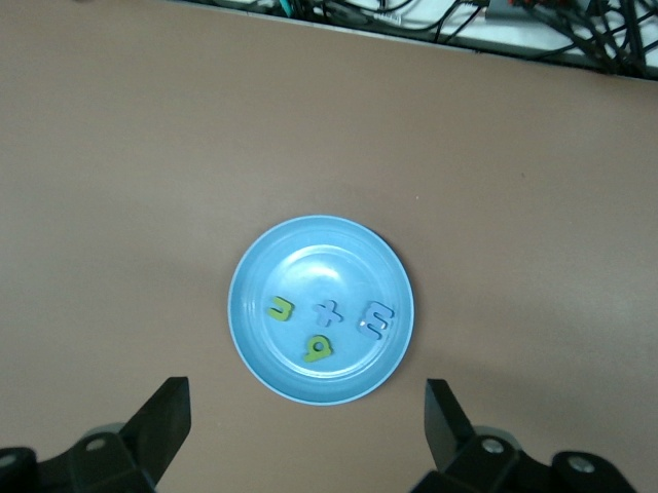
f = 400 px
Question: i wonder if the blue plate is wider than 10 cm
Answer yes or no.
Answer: yes

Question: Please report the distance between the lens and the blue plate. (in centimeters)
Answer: 44.0

